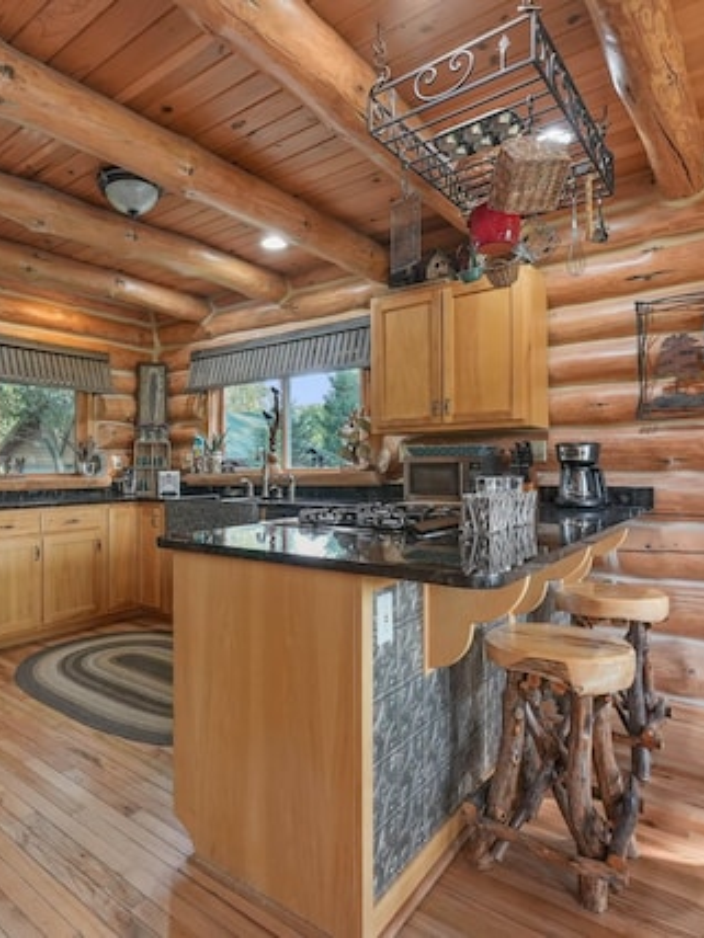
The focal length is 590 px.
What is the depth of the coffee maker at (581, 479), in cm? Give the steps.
Edge pixels: (582, 441), (581, 508)
Real size ≈ 32.4 cm
Apparent size = √((582 − 581)² + (508 − 441)²) = 67 px
Distance from the camera = focal length × real size / apparent size = 590 × 32.4 / 67 = 285.3 cm
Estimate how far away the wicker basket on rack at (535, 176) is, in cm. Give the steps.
Edge pixels: (491, 175), (570, 175)
Real size ≈ 21.1 cm
Apparent size = 570 − 491 = 79 px
Distance from the camera = focal length × real size / apparent size = 590 × 21.1 / 79 = 157.6 cm
